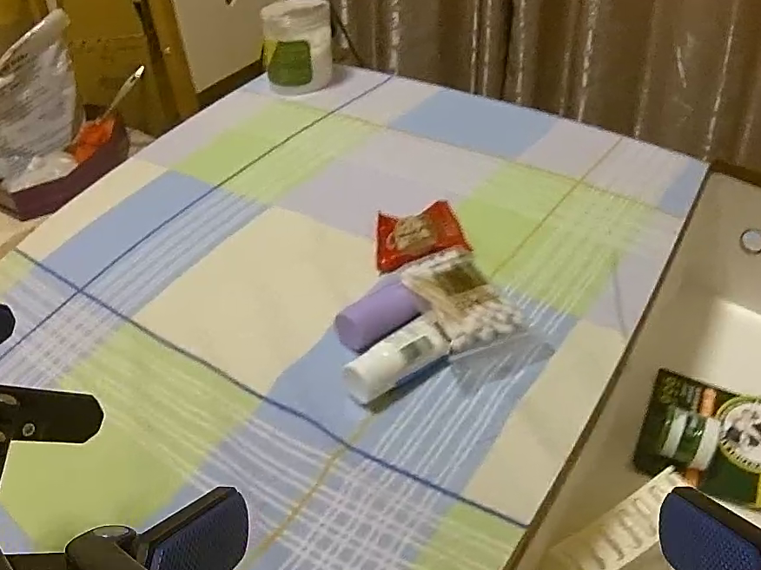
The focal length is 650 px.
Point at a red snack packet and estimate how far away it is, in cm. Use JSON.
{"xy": [418, 236], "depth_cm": 49.1}
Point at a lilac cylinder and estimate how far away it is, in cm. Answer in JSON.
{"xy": [374, 314], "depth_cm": 43.1}
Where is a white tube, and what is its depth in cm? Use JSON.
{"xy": [396, 359], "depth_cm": 40.5}
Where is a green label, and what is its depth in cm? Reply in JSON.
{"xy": [296, 45], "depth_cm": 67.4}
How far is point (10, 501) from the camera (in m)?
0.341
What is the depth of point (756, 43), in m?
1.233
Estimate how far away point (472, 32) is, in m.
1.547
